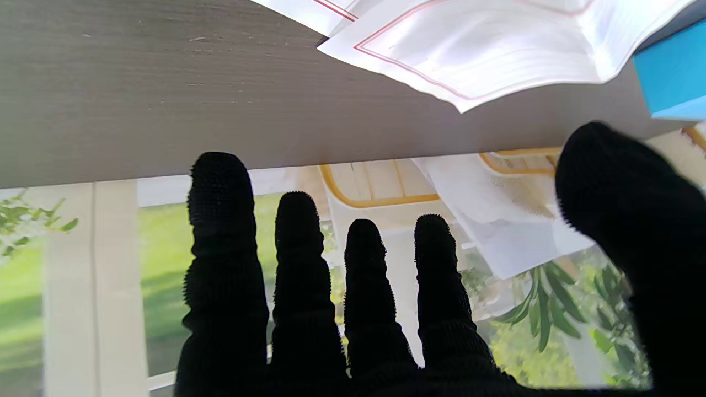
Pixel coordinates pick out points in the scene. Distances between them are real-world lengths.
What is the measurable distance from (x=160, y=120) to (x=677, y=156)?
1.102 m

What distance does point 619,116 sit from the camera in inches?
18.46

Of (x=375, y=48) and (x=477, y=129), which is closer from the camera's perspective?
(x=375, y=48)

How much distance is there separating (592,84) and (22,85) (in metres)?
0.453

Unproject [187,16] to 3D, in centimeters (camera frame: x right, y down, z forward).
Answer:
(-7.8, -8.1, 13.5)

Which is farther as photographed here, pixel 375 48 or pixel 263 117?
pixel 263 117

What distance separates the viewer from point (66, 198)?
318mm

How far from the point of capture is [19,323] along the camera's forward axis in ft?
0.921

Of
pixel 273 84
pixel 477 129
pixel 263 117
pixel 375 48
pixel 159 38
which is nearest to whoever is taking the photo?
pixel 159 38

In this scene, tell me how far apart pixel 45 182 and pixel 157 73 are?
24.0cm

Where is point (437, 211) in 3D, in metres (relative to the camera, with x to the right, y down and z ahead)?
(0.118, 0.024, 0.461)

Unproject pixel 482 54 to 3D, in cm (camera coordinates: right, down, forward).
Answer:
(8.3, -9.6, 20.4)

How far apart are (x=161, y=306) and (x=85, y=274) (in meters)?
0.082

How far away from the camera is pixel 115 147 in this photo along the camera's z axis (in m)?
0.250

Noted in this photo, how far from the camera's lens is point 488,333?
40.7 centimetres

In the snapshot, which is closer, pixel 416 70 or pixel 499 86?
pixel 416 70

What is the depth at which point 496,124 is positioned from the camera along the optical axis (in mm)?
392

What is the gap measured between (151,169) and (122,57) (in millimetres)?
193

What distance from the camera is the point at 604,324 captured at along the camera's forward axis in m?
0.476

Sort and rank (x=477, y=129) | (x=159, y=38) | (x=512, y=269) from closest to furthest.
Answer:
(x=159, y=38) < (x=477, y=129) < (x=512, y=269)

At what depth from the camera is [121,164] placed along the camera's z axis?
28.7 centimetres

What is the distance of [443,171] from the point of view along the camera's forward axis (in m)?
0.498

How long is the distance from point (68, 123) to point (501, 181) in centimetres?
56.0
